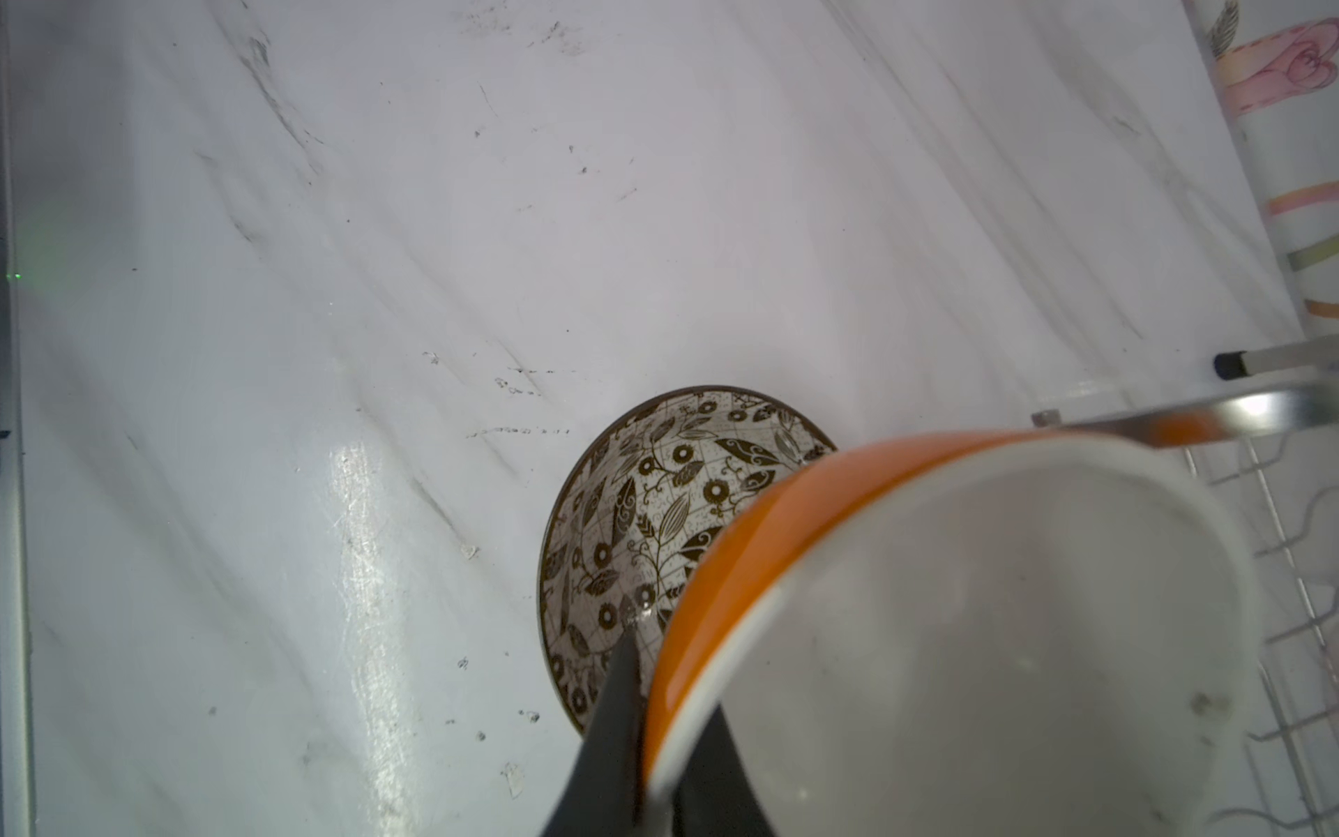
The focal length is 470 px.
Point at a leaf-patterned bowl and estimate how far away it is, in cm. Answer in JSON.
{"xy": [681, 463], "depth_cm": 19.6}
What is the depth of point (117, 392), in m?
0.21
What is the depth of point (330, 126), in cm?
23.8
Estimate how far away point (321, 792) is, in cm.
19.7
